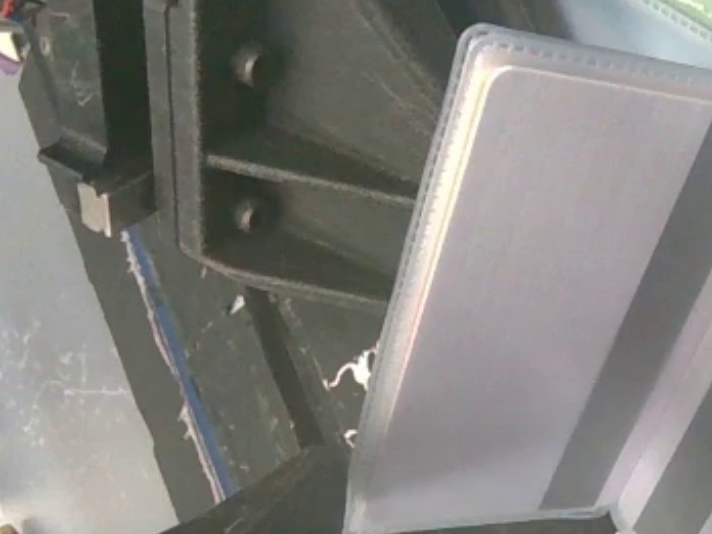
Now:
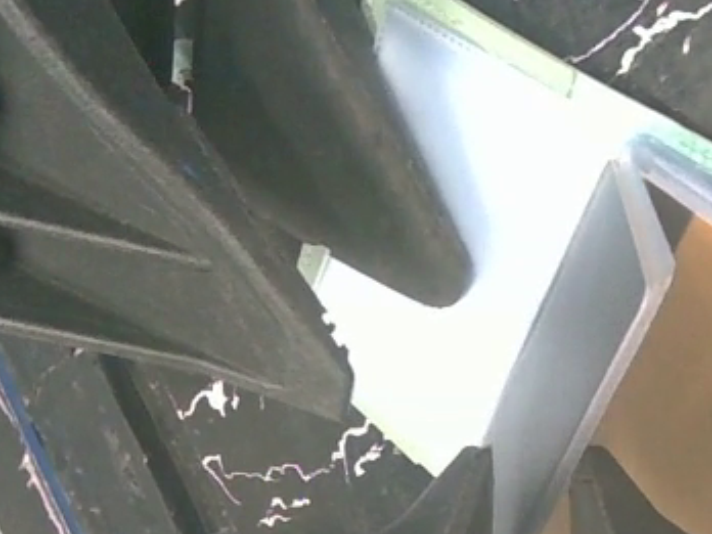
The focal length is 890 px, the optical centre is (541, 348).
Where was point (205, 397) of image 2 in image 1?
[350, 370]
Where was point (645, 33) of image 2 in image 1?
out of view
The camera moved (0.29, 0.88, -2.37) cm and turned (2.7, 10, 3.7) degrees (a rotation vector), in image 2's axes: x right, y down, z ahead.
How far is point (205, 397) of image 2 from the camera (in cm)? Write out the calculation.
In image 1: (350, 370)
Lens distortion: small
Corrected for the turn = (350, 370) rotated by (-2.7, -10, -3.7) degrees = (182, 433)
Shift in y = 433 - 397 = 36 px
Pixels from centre = 433 - 348 = 85 px
Depth = (focal length × move down - pixels from centre × move ahead) / shift = (890 × 0.88 - 85 × (-2.37)) / 36 = (783.2 - (-201.45)) / 36 = 984.65 / 36 = 27.4 cm
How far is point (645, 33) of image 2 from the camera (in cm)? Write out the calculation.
In image 1: out of view, so can't triangulate
Depth by eye ≈ 16.9 cm
